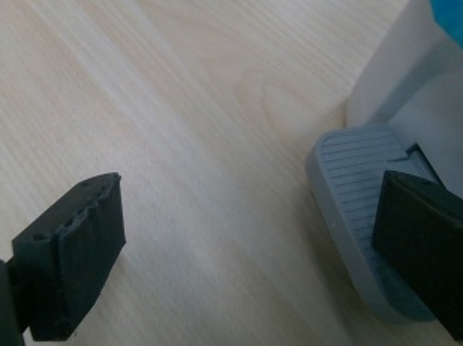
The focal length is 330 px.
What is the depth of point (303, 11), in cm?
21.0
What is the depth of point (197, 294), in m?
0.112
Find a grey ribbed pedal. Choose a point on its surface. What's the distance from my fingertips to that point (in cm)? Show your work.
Where the fingertips would meet: pixel (243, 185), depth ≈ 11.2 cm
Grey ribbed pedal: pixel (351, 204), depth ≈ 9.5 cm
Forward = object depth - fingertip depth = 9.5 - 11.2 = -1.7 cm
Right of the fingertips ≈ 3.0 cm
Down from the fingertips ≈ 0.5 cm
Distance = √(forward² + right² + down²) = √((-1.7)² + 3.0² + 0.5²) = 3.5 cm
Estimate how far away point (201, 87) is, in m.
0.160
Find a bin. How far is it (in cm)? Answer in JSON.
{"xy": [454, 99], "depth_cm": 10.1}
